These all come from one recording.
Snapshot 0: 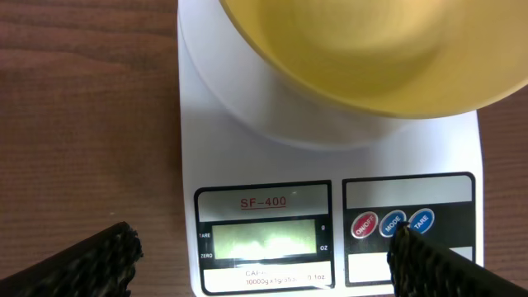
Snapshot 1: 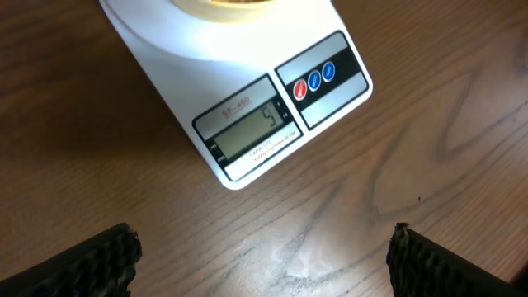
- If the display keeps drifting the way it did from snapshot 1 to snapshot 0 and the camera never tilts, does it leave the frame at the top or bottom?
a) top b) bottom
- b)
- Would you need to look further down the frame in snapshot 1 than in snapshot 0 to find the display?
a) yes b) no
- b)
